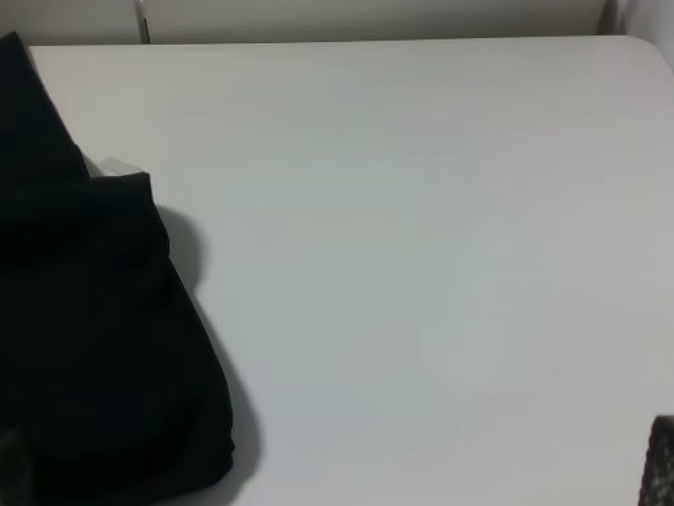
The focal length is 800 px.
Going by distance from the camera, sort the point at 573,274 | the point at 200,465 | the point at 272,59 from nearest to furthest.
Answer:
the point at 200,465 < the point at 573,274 < the point at 272,59

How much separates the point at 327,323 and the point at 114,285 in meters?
0.13

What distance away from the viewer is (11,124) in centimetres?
57.9

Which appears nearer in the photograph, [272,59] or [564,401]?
[564,401]

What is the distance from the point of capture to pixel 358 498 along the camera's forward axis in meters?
0.40

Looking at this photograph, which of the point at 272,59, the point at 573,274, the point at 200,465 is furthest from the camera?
the point at 272,59

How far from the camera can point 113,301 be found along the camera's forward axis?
1.512 feet

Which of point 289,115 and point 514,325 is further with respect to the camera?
point 289,115

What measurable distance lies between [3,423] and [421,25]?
0.47 meters

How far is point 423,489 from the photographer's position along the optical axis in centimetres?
40.2

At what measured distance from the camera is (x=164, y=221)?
52.7 centimetres

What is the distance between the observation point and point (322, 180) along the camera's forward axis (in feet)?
1.83

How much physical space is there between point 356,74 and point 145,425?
14.07 inches

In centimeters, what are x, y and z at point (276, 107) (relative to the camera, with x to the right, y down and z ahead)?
(-4.6, -11.1, 61.3)

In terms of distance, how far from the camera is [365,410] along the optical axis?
433 millimetres

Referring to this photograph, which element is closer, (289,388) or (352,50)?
(289,388)

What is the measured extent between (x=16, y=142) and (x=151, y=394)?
24.9 centimetres

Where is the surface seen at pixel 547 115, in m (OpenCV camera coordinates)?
(0.158, -0.104, 0.615)

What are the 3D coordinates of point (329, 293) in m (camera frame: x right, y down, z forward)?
(-0.005, 0.025, 0.488)

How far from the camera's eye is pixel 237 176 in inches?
22.01

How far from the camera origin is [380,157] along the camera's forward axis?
0.58 metres

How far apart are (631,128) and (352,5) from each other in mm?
242

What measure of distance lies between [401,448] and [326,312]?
0.10 meters
